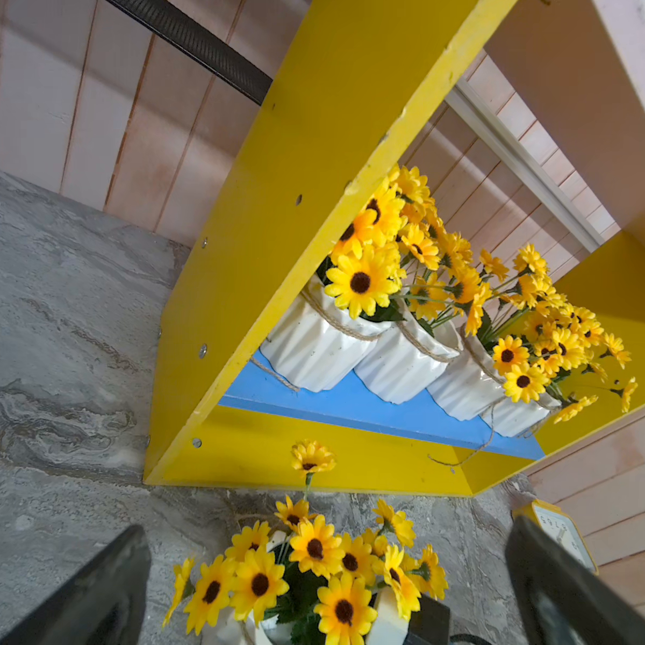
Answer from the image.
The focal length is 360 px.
The gap from the gripper tips to the twine seen at <328, 316> is around 17.1 cm.
Only counting the approach direction, the blue board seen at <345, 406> is forward of the fingertip plane by 19.2 cm.
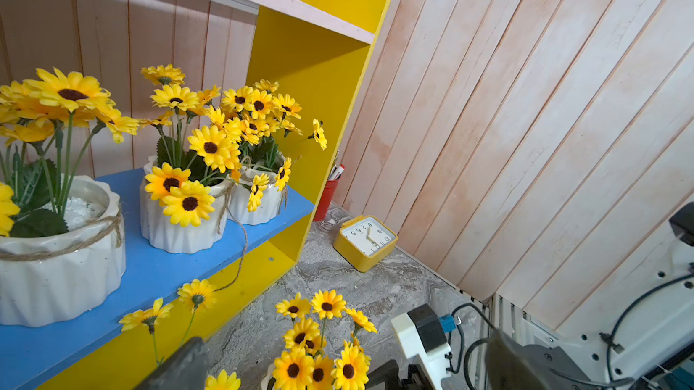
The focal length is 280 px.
The gap from the gripper tips to the twine seen at <114, 219> is around 23.0 cm.
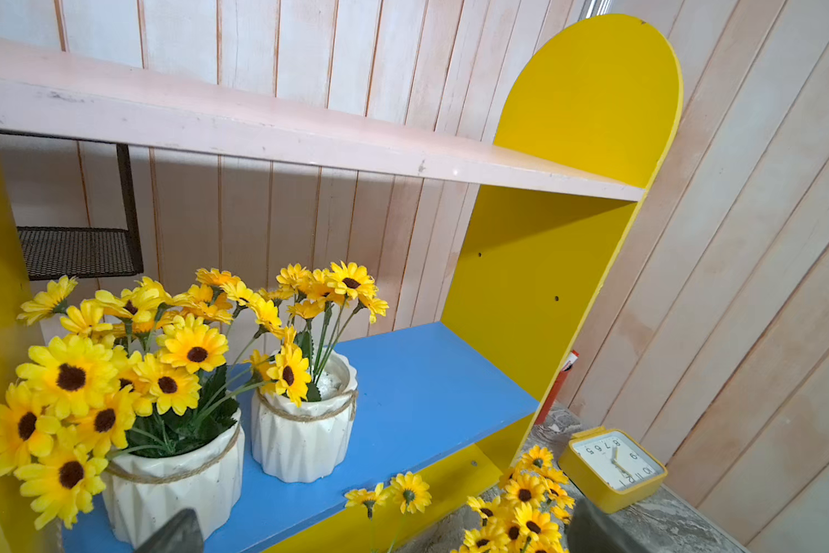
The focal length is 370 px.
The gap from the gripper tips to the twine seen at <352, 398> is around 22.2 cm.
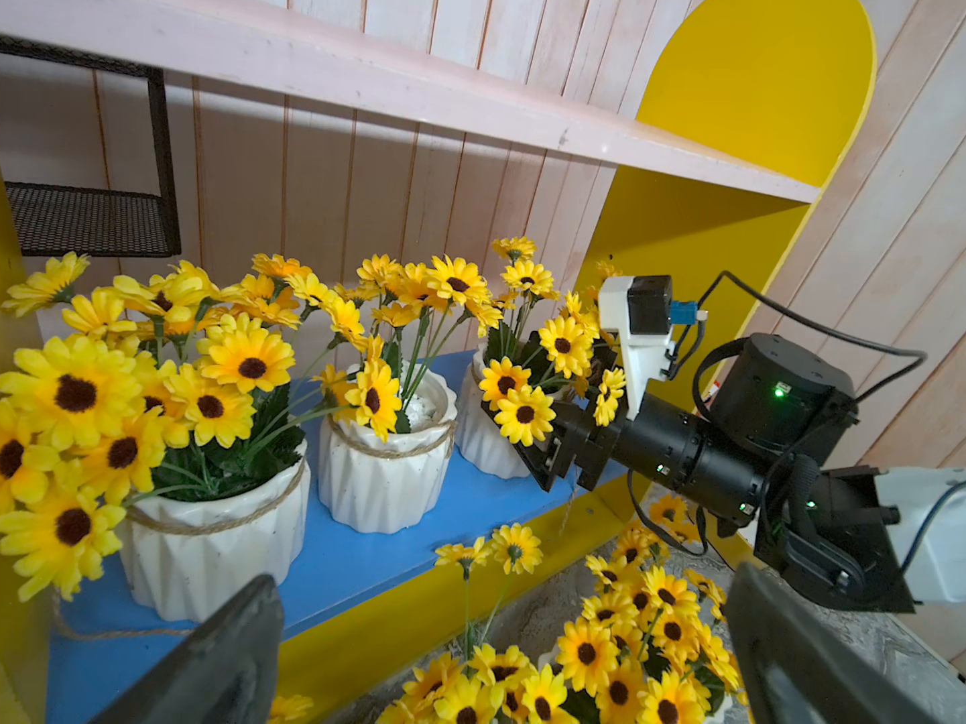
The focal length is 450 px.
The gap from the gripper tips to the twine seen at <450, 426> is around 20.9 cm.
